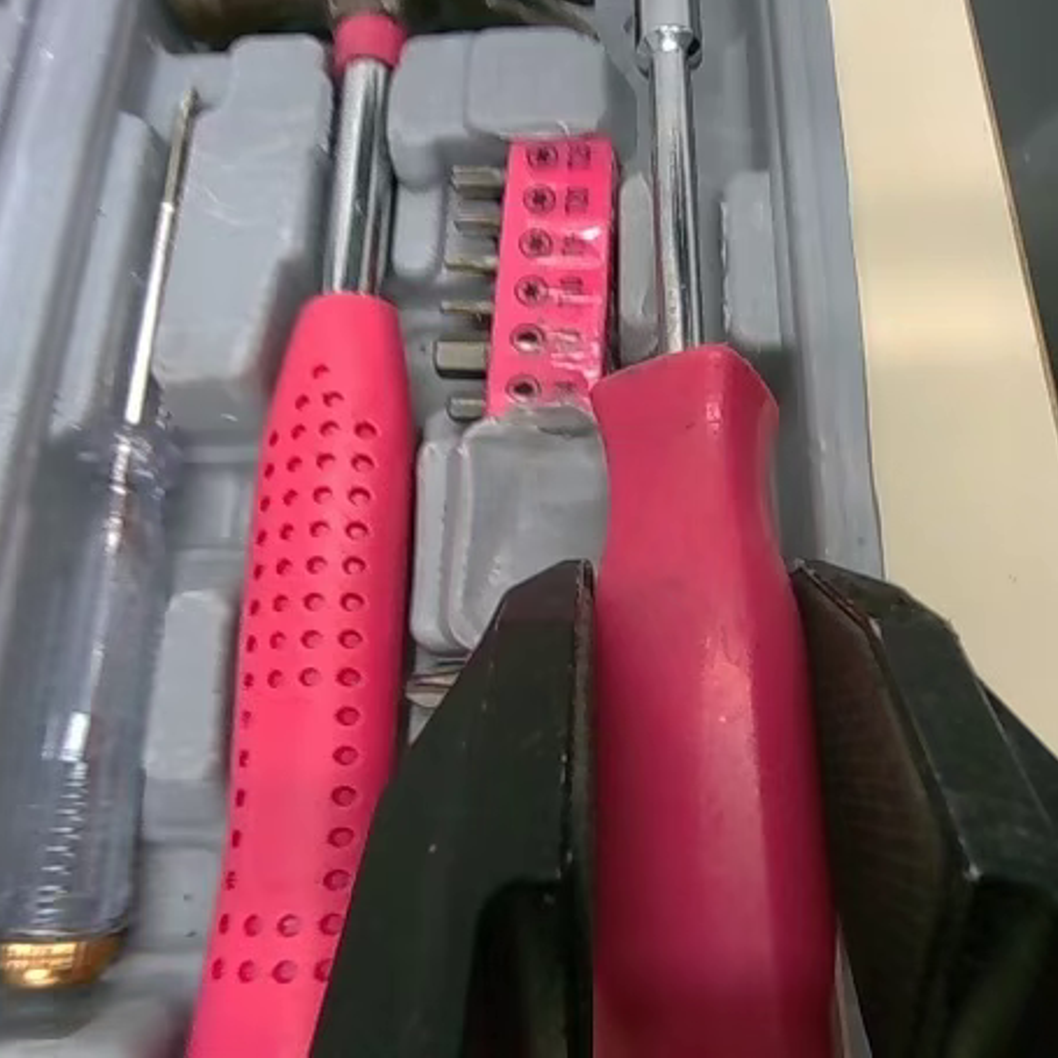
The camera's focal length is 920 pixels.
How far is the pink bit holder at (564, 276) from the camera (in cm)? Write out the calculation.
Physical size ≈ 1.7 cm
Edges: (497, 269), (612, 281)
Size in the image = sqrt((612 - 497)^2 + (281 - 269)^2) = 116 px
Distance = focal length * physical size / size in the image = 920 * 1.7 / 116 = 13.5 cm
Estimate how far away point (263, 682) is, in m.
0.113
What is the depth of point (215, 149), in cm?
14.0
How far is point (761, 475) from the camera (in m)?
0.096
